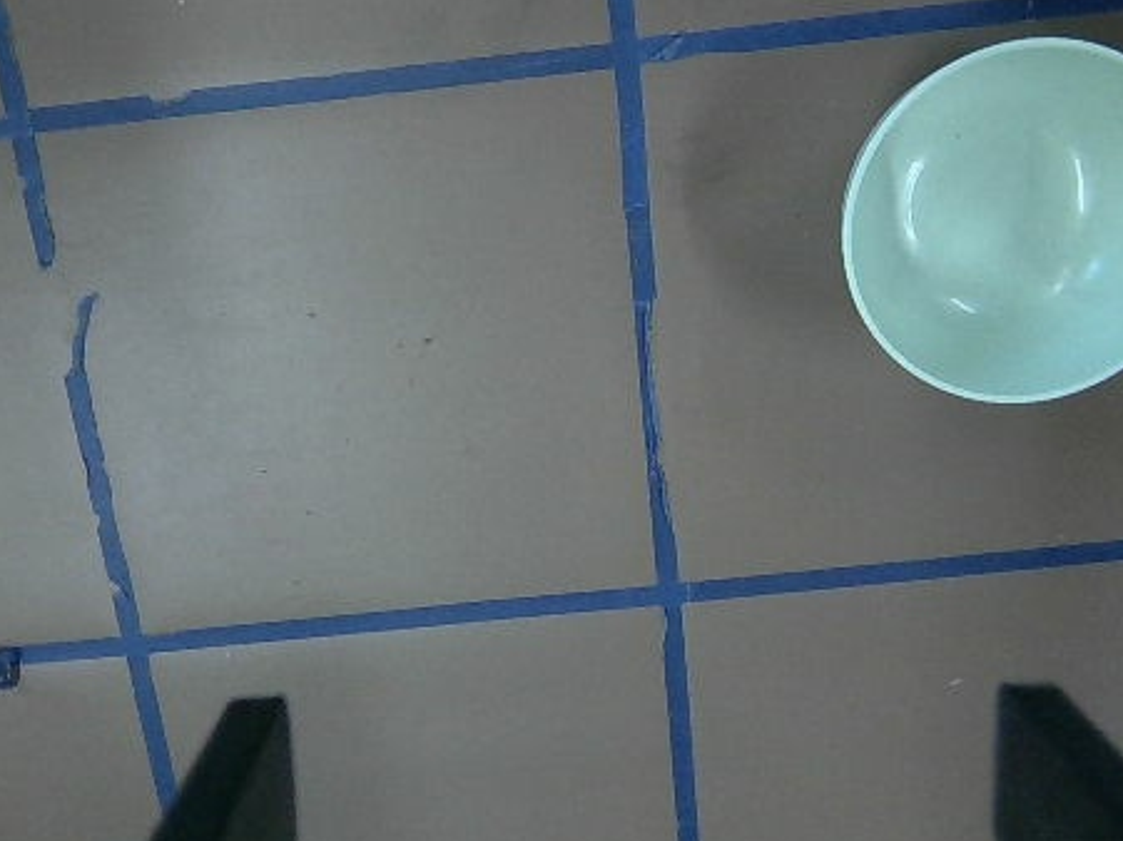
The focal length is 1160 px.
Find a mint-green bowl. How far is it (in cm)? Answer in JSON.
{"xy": [1029, 200], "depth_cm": 46.7}
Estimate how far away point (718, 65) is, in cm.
46.2
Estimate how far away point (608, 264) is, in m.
0.48
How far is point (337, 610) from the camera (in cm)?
52.8
